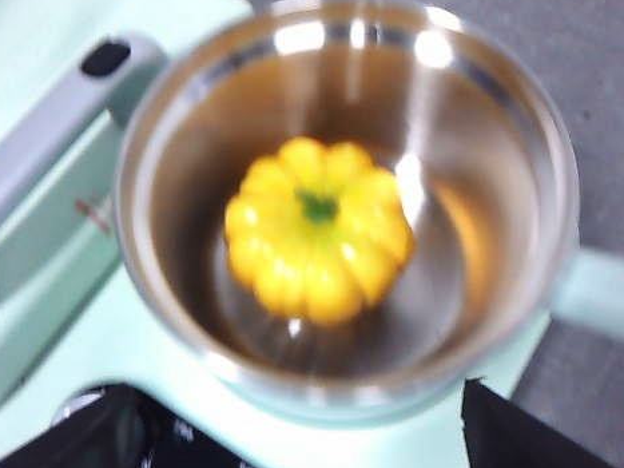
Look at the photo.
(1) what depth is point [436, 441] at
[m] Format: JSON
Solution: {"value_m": 0.250}
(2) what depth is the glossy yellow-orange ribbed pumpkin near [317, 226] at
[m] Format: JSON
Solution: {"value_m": 0.235}
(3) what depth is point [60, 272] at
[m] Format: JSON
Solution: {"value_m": 0.257}
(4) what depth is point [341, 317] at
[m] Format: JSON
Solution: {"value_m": 0.231}
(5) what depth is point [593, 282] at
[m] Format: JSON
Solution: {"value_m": 0.209}
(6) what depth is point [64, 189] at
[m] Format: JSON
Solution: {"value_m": 0.261}
